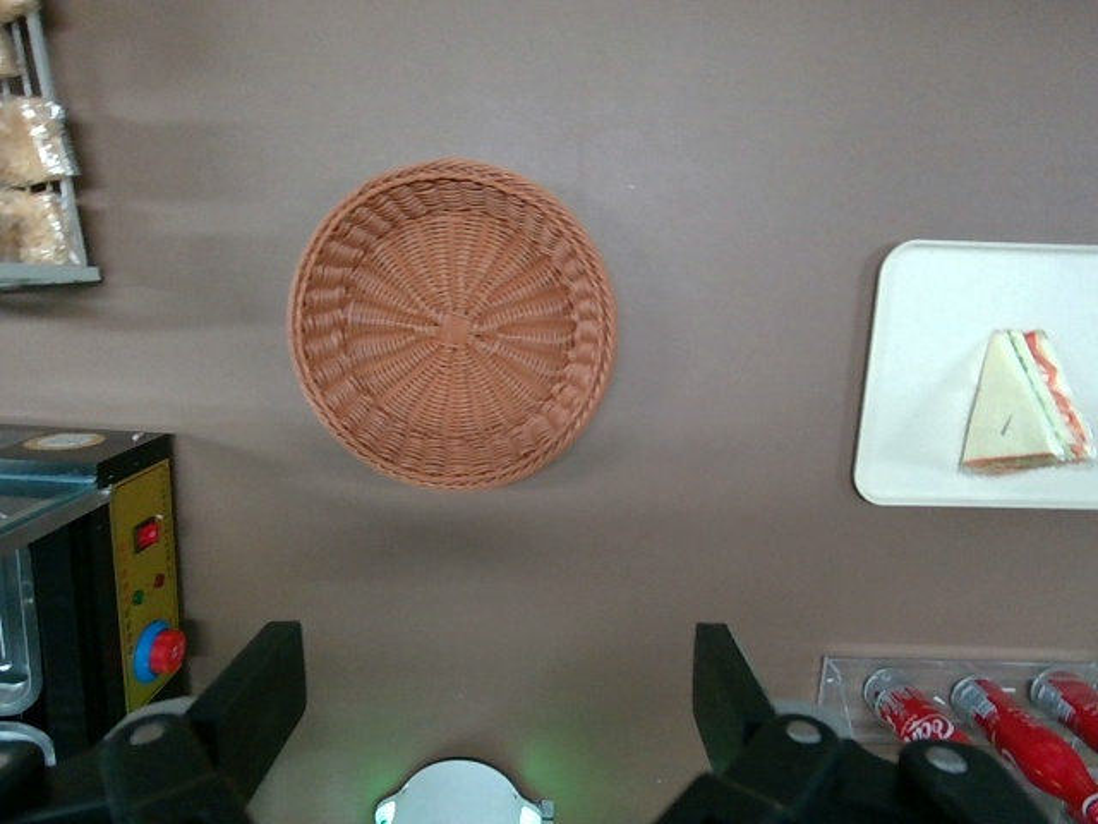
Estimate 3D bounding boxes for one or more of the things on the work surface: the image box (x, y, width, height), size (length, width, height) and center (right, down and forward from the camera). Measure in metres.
- round wicker basket: [288, 160, 328, 329], [0.284, 0.282, 0.057], [-0.086, -0.075, 0.623] m

